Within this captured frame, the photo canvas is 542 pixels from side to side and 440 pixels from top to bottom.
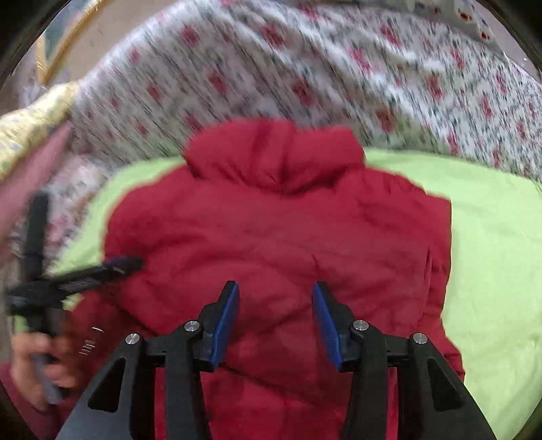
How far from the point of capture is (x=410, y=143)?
0.290m

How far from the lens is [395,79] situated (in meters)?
0.231

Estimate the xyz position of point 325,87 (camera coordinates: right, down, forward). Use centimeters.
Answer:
(7.9, -22.7, 26.5)

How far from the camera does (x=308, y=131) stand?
256 mm

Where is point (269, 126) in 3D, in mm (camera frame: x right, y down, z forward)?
(-7, -151, 273)

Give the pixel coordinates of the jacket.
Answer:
(271,237)

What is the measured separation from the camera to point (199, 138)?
282 millimetres

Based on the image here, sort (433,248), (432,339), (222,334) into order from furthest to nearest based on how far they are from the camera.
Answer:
(433,248) > (432,339) > (222,334)

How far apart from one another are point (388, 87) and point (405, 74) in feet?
0.171

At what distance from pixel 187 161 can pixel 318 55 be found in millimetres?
263

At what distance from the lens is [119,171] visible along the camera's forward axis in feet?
1.463

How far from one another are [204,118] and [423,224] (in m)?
0.386

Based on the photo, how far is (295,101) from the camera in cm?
29.5

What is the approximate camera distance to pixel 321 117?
0.307 metres

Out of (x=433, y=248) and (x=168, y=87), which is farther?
(x=168, y=87)

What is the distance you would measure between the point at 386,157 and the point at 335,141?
0.403 feet

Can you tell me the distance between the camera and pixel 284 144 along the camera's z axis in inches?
10.18
